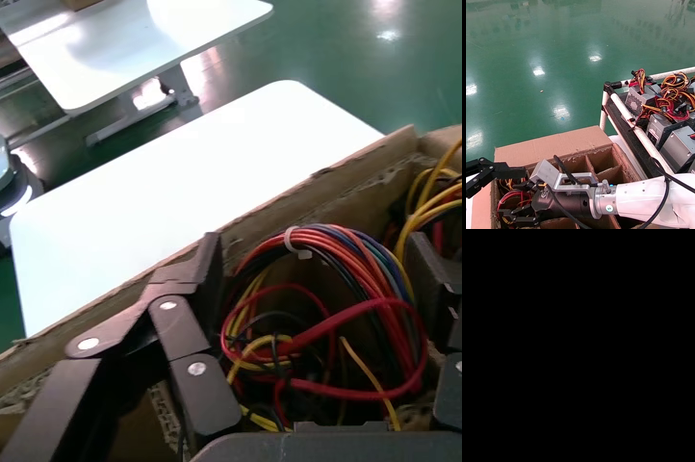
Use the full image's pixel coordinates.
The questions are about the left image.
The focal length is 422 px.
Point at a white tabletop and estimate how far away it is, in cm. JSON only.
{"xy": [163, 191], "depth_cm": 68.8}
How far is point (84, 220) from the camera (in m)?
0.676
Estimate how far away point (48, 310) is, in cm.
56.1
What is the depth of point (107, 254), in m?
0.613
